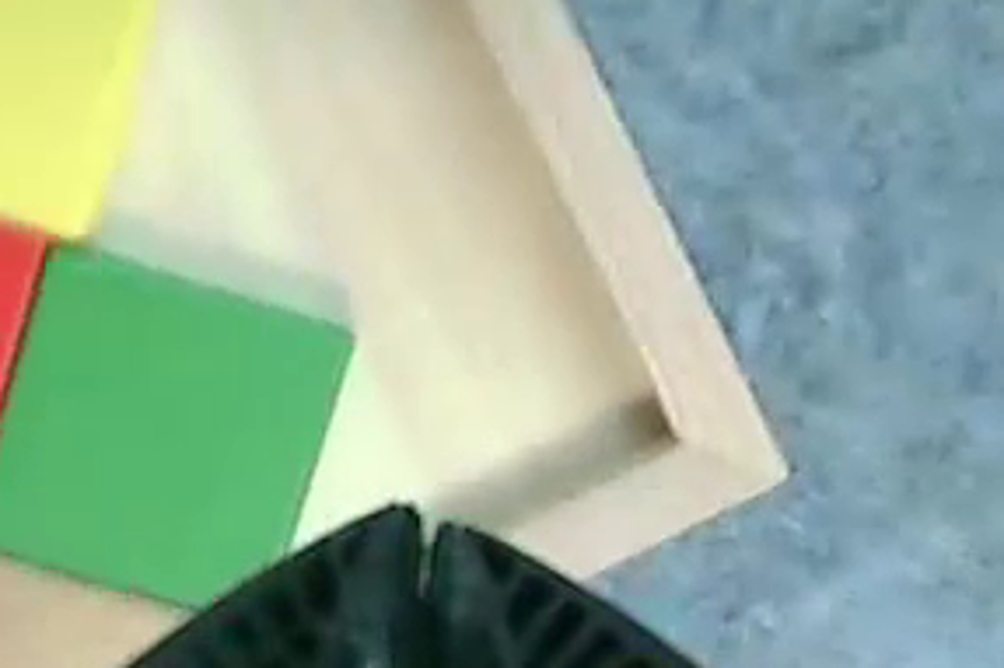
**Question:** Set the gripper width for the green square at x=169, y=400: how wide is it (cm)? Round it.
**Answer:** 3 cm

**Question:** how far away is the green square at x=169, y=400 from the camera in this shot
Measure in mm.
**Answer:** 179 mm

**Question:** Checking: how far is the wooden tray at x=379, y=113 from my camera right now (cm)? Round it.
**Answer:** 18 cm

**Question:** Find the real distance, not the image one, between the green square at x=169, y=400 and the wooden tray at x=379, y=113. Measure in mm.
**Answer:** 40 mm

